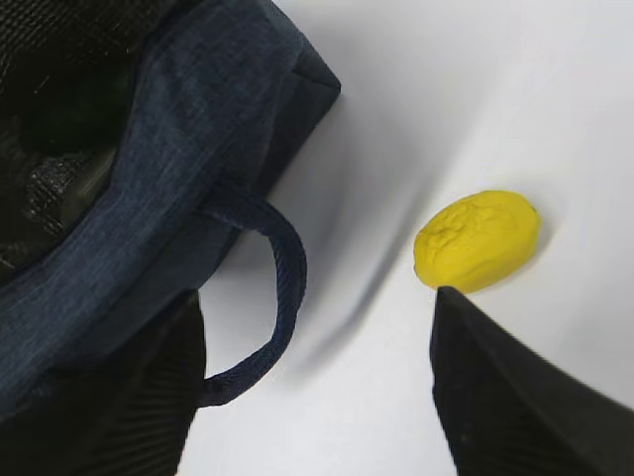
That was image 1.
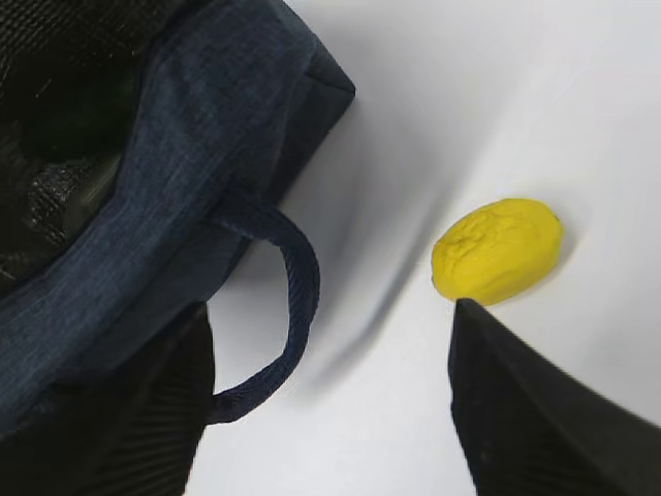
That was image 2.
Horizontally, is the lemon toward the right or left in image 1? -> right
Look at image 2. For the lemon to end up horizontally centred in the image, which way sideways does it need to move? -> left
